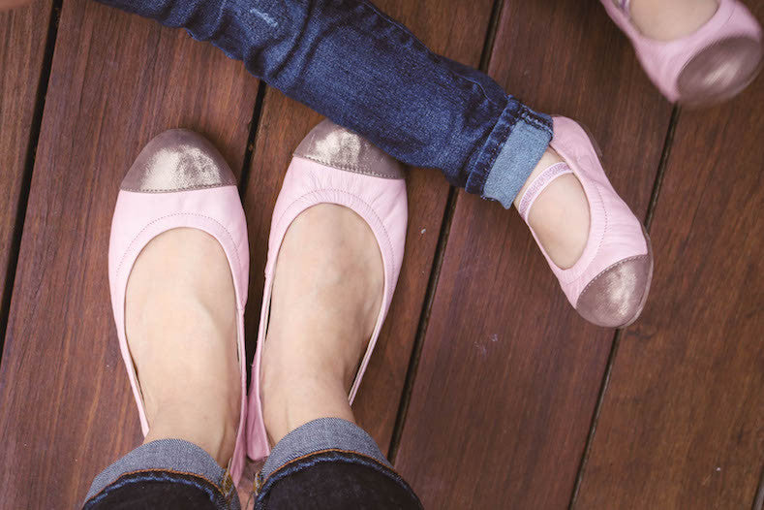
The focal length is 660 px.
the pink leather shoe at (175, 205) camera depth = 442 millimetres.
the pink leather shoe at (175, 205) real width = 89 millimetres.
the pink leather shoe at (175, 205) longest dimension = 235 millimetres.
